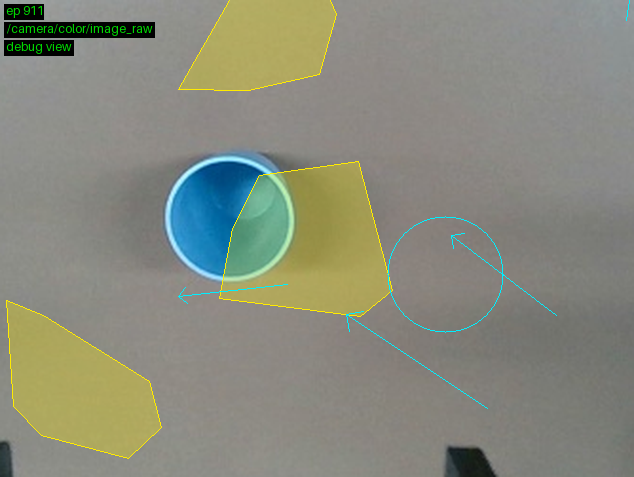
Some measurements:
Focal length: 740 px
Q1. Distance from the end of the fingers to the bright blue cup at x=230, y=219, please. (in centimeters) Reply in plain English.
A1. That's about 39.3 centimetres.

